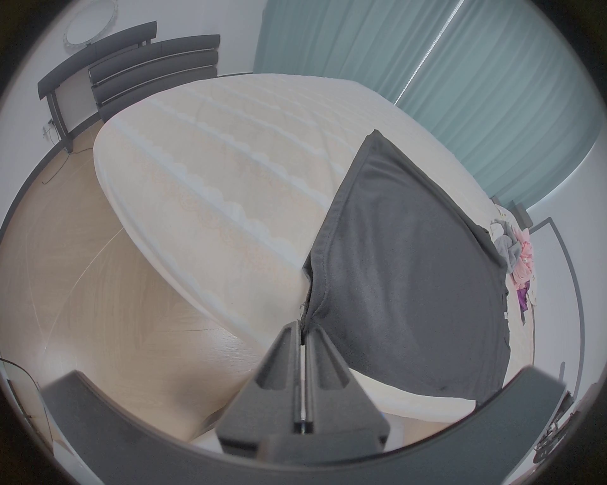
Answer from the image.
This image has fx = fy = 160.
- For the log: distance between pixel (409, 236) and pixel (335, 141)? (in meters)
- 0.20 metres
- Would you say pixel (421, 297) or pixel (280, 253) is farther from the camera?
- pixel (421, 297)
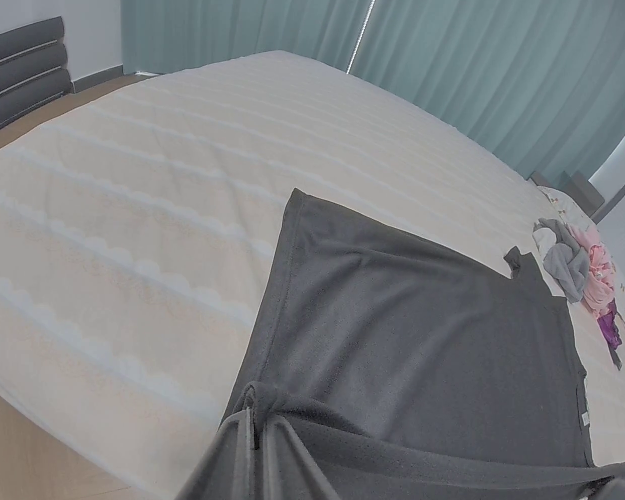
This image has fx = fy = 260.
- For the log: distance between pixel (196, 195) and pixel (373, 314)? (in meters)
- 0.22 metres
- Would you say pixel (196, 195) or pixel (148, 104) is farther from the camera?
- pixel (148, 104)
